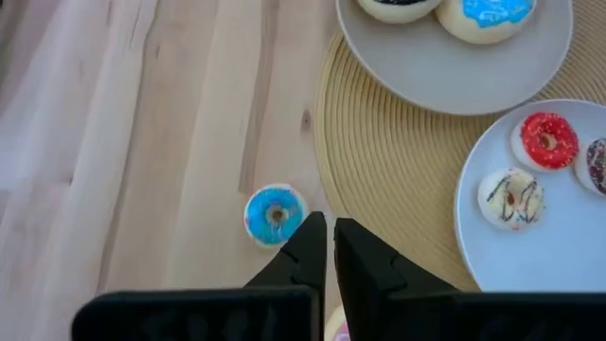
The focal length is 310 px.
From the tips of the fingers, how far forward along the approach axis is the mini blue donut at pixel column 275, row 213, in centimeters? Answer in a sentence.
Along the gripper's pointing direction, the mini blue donut at pixel column 275, row 213 lies ahead of the fingertips by 11.0 cm.
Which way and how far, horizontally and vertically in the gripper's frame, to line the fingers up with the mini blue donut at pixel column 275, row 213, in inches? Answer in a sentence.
To line the gripper up with the mini blue donut at pixel column 275, row 213 in its own frame, it should move 1.3 in to the left and 2.0 in down.
